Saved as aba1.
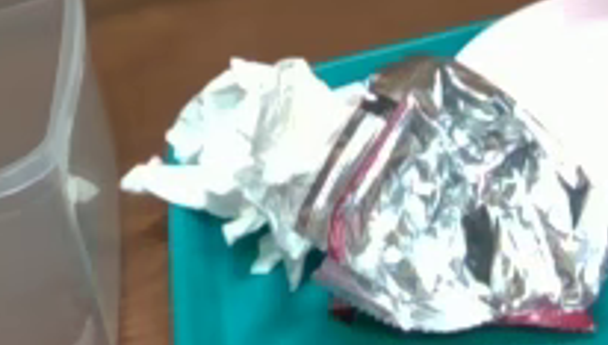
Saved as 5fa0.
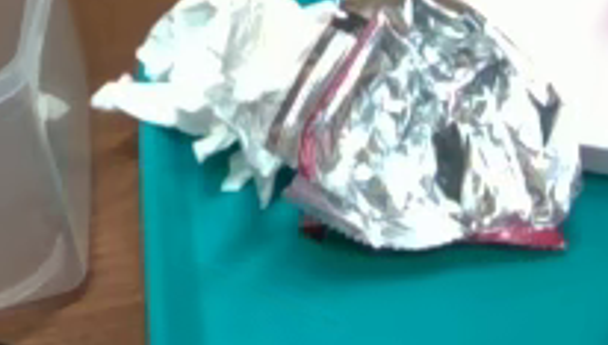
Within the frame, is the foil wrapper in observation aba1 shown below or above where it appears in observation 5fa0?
below
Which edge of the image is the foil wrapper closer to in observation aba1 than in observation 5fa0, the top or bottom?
bottom
